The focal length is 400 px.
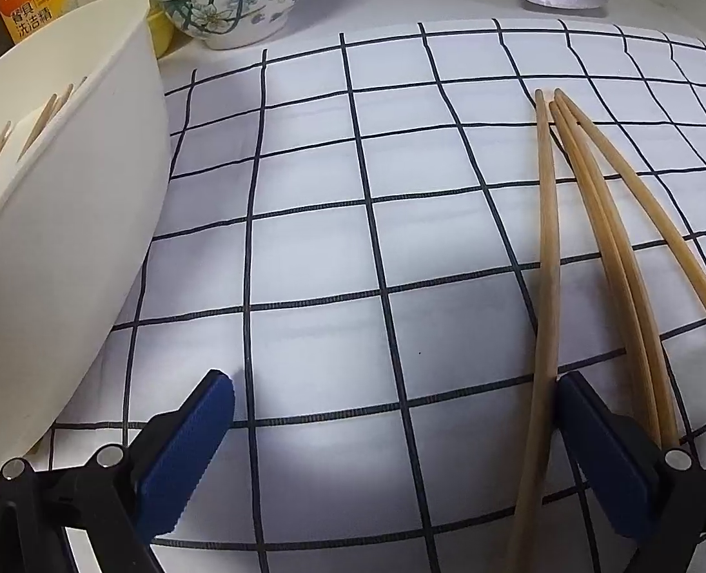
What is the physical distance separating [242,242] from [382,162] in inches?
2.62

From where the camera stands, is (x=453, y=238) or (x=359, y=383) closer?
(x=359, y=383)

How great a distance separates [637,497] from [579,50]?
0.24 meters

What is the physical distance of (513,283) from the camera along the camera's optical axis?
0.13m

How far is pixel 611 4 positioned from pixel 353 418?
0.44m

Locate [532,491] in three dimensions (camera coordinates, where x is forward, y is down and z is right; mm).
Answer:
(94, 60, 50)

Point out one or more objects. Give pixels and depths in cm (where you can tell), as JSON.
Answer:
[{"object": "white tub", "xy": [25, 245]}, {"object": "checked cloth", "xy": [329, 233], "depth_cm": 14.6}]

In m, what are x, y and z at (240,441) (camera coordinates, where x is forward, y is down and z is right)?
(0.112, 0.048, -0.035)

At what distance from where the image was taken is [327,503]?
0.10 metres

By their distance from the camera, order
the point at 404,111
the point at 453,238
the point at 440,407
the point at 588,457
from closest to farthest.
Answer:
the point at 588,457, the point at 440,407, the point at 453,238, the point at 404,111

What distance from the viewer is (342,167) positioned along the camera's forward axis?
0.16 m

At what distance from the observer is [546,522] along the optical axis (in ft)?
0.29

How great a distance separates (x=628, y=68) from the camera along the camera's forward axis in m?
0.18

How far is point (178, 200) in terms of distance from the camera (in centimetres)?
16.4

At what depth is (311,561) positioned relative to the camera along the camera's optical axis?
0.09m

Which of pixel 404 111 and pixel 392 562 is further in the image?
pixel 404 111

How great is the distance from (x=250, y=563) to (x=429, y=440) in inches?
2.59

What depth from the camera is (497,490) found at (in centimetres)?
9.7
